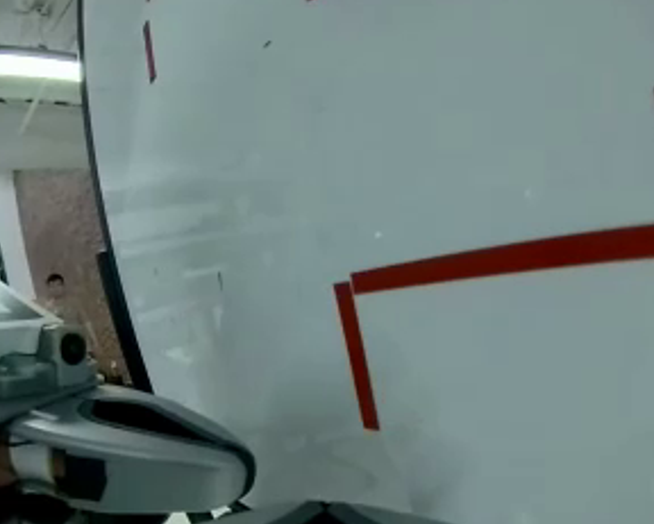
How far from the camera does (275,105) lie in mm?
180

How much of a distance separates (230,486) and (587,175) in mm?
177

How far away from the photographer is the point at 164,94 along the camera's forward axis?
0.26m

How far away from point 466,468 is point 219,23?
0.29 meters

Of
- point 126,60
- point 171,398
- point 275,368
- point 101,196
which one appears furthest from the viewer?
point 101,196

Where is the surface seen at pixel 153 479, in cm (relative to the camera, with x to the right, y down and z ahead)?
(-7.0, 8.4, 10.9)

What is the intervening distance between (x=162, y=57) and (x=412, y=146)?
239 millimetres

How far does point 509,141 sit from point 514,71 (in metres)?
0.03

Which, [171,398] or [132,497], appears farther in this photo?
[171,398]

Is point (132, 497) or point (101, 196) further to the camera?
point (101, 196)

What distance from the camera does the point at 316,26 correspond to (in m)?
0.15

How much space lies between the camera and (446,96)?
0.402 ft

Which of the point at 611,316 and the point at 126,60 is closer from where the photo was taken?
the point at 611,316

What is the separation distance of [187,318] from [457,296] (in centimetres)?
23.8

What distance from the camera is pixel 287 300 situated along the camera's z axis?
0.20m

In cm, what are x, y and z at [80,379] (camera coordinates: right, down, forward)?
(-13.6, 6.0, 15.7)

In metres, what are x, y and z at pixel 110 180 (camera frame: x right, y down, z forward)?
(-0.253, -0.104, 0.370)

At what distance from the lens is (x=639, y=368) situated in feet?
0.28

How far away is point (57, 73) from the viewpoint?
1.50 m

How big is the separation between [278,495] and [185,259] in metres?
0.21

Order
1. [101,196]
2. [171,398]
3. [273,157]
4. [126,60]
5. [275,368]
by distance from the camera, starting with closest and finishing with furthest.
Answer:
1. [273,157]
2. [275,368]
3. [126,60]
4. [171,398]
5. [101,196]

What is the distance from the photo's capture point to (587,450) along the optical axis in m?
0.10

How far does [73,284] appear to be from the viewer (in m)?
3.66
